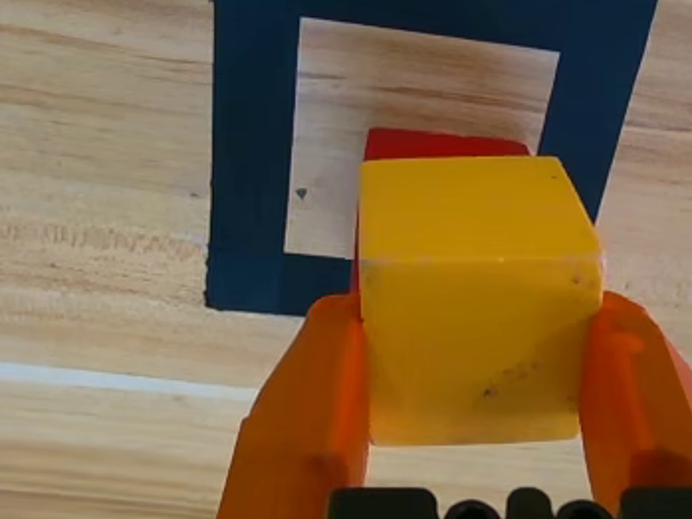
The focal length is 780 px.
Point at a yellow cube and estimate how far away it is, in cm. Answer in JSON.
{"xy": [482, 254], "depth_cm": 12.8}
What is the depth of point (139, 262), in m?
0.210
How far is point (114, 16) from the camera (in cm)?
17.9
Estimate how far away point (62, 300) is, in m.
0.215
